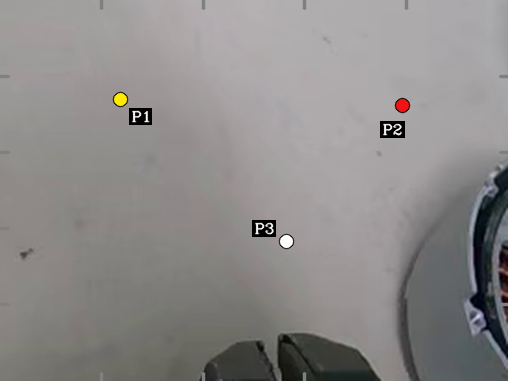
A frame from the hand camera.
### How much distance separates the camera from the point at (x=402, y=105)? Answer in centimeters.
18.7 cm.

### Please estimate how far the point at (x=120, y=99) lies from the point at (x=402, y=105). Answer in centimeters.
7.2 cm.

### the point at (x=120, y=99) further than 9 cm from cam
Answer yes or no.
Yes.

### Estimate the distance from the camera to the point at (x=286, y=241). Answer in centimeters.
15.1 cm.

